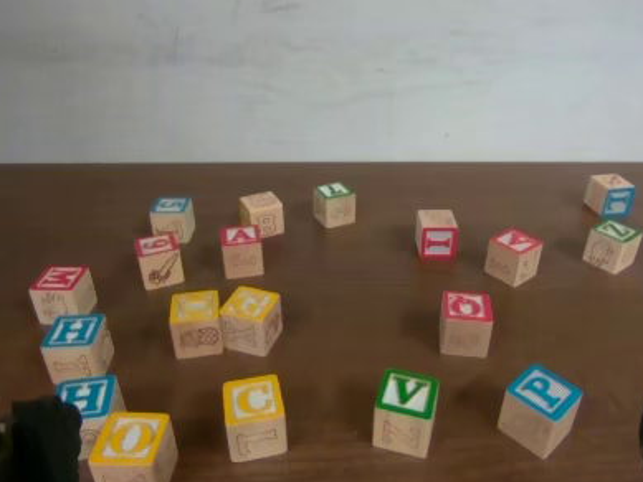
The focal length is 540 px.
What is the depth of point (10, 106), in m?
0.586
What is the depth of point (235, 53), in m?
0.563
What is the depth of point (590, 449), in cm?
29.2
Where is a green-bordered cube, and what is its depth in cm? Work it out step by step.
Location: (404, 411)
Edge pixels: (397, 451), (412, 373)
Size in the image = sqrt((412 - 397)^2 + (451 - 373)^2) = 79 px
Actual size ≈ 4.2 cm
Depth = focal length * actual size / size in the image = 540 * 4.2 / 79 = 28.7 cm
